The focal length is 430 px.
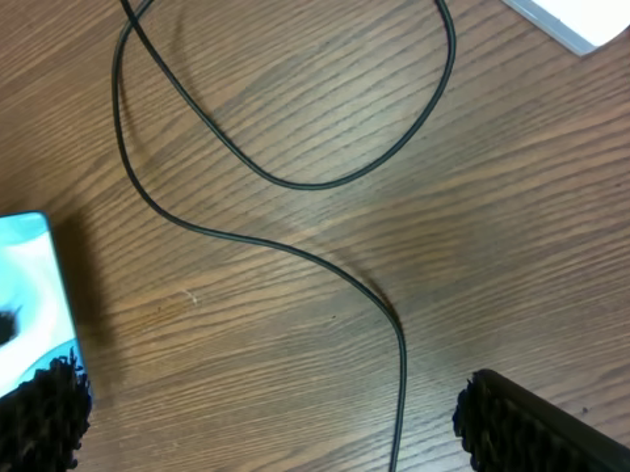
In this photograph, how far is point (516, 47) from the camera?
28.4 centimetres

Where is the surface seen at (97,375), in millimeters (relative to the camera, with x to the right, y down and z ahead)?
(-195, 126, 368)

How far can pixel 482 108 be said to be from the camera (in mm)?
292

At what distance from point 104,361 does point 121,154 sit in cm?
18.3

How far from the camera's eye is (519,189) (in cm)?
29.6

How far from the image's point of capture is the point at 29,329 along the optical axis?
11.68 inches

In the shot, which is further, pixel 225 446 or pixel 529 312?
pixel 225 446

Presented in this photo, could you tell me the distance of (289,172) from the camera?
318mm

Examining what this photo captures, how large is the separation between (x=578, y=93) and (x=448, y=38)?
0.293 feet

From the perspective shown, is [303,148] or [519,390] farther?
[303,148]

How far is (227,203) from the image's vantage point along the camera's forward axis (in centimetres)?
32.9

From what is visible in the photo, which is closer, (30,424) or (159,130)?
(30,424)

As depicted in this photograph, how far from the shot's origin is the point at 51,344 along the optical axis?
12.02 inches

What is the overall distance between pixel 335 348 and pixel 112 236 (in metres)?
0.206

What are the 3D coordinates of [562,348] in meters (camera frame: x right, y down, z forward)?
(0.170, 0.077, 0.305)

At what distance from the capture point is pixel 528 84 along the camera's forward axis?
286 mm

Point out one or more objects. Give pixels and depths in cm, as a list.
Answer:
- table (524, 262): 30.2 cm
- charger (301, 186): 31.7 cm

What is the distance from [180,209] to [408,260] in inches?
7.12
